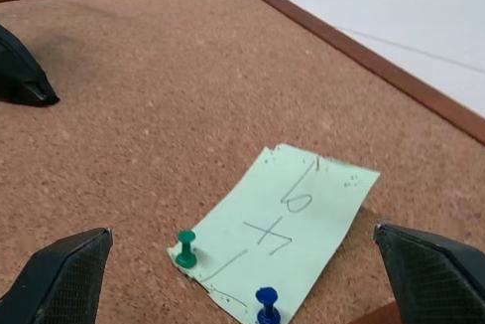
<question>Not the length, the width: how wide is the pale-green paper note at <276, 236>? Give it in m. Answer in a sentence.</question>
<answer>The breadth of the pale-green paper note at <276, 236> is about 0.050 m.</answer>
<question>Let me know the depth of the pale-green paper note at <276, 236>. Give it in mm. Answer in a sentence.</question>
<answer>Relative to the camera, the pale-green paper note at <276, 236> sits at a depth of 151 mm.</answer>
